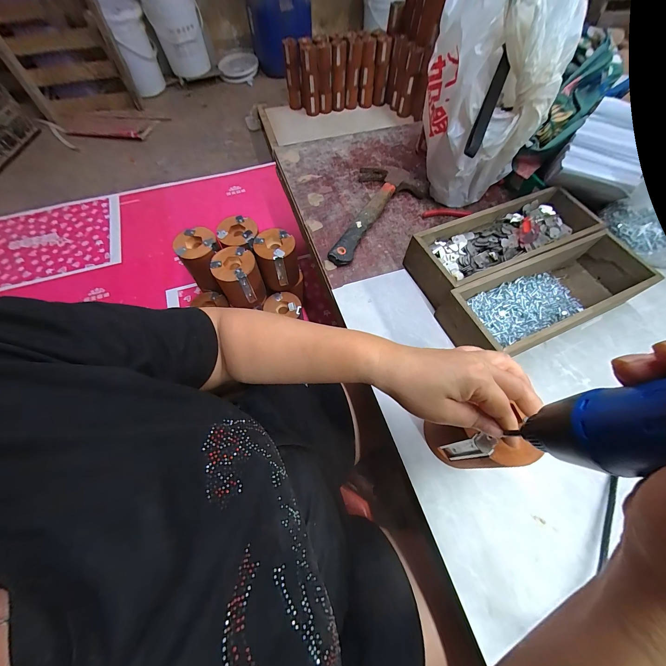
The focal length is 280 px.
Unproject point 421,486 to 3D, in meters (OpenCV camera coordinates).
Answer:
(0.098, 0.169, 0.311)

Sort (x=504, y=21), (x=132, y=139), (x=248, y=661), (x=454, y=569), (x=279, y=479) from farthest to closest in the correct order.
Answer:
1. (x=132, y=139)
2. (x=504, y=21)
3. (x=454, y=569)
4. (x=279, y=479)
5. (x=248, y=661)

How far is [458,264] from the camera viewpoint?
0.415m

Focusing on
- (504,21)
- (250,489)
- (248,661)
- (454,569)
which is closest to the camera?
(248,661)

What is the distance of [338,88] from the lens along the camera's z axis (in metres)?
1.907

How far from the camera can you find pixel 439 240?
430 mm

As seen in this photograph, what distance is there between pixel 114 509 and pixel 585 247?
587mm

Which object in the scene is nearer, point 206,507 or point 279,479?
point 206,507

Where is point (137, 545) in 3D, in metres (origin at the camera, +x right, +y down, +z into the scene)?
(-0.092, 0.100, 0.132)

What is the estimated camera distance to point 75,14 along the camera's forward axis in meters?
1.542

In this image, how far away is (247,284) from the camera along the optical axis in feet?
1.704

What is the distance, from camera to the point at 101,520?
0.415ft

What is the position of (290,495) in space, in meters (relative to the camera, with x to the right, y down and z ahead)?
(-0.035, 0.134, 0.231)

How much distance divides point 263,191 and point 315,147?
0.322m

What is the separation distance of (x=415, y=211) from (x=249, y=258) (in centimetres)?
32.6

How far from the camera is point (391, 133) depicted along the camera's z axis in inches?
26.32

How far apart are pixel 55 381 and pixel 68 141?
8.493 feet

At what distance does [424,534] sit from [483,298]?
42.2 cm

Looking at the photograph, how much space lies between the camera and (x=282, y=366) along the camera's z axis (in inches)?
10.40

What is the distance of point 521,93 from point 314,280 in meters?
0.505

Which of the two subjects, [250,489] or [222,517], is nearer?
[222,517]

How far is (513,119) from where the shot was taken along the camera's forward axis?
0.385 meters

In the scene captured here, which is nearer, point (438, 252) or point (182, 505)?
point (182, 505)
